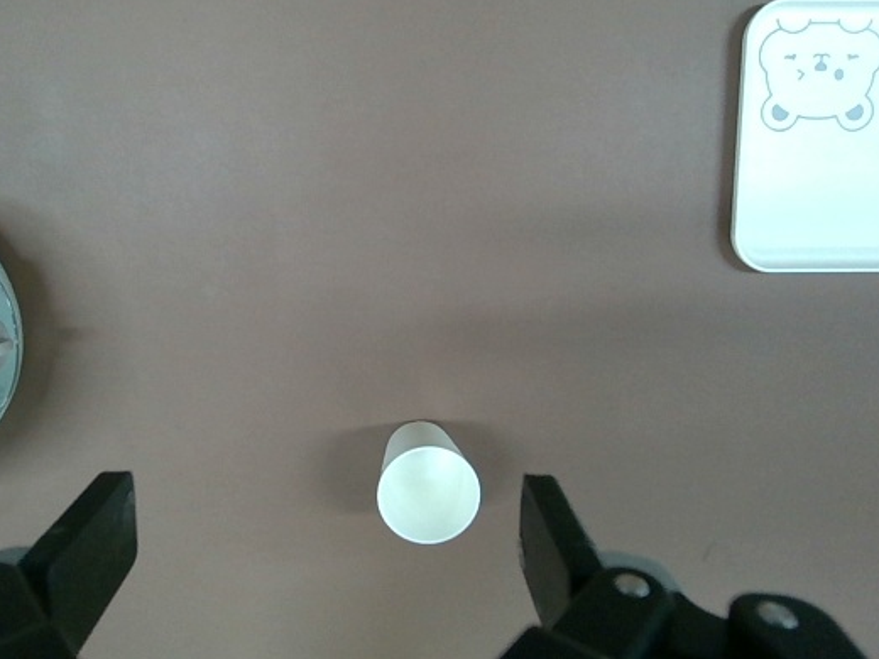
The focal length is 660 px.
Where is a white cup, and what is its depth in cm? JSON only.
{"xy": [428, 487], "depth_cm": 48.7}
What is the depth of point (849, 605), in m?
0.589
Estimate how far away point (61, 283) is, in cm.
55.3
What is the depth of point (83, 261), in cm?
55.1
